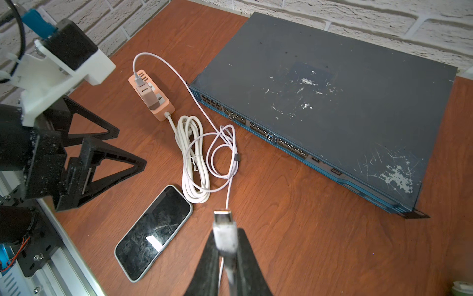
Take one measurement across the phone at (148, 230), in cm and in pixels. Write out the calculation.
True size ≈ 7.7 cm
Edges: (136, 221), (167, 245)
Size in the image = √((167 - 136)² + (245 - 221)²) = 39 px
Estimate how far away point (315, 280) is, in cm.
25.4
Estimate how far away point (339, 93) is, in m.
0.329
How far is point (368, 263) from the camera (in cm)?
25.4
